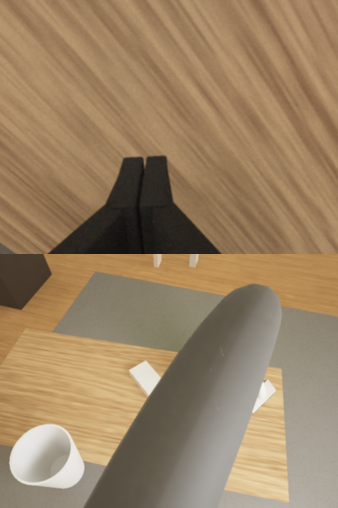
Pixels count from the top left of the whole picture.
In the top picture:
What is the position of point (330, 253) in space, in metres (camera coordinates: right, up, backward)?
(0.089, -0.069, -0.146)

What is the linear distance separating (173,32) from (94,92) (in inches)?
1.61

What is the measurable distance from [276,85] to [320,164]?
1.79 inches

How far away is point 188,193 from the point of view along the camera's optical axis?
132 mm

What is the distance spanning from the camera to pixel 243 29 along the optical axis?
0.322 feet

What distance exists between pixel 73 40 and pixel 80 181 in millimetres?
68

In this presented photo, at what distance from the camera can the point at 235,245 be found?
0.146m

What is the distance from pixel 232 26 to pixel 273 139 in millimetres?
52

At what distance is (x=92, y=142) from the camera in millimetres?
122

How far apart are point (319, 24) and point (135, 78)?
72 mm

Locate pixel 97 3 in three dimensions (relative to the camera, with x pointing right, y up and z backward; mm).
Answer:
(-26, 45, -97)

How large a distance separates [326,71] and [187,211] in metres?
0.090

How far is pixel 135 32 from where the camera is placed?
101mm

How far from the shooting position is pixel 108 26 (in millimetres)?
100

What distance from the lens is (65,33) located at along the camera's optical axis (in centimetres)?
10.2

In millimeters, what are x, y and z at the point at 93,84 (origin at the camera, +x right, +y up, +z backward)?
(-32, 18, -110)

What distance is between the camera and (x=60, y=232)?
148 mm

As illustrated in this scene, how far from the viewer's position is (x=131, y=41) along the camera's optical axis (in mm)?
102
